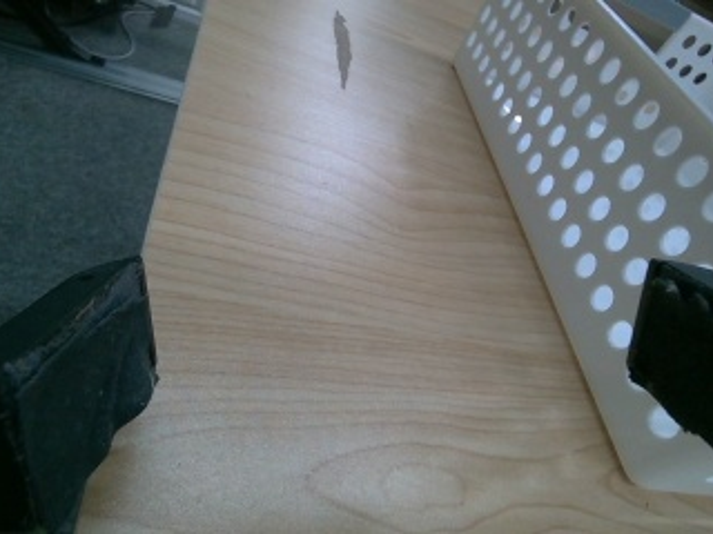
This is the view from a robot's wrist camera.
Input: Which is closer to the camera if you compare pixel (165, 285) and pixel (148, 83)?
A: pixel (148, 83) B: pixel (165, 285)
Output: B: pixel (165, 285)
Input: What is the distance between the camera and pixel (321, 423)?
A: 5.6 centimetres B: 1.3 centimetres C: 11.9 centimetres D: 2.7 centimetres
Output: C: 11.9 centimetres
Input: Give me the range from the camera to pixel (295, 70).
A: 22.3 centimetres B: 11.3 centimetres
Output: A: 22.3 centimetres
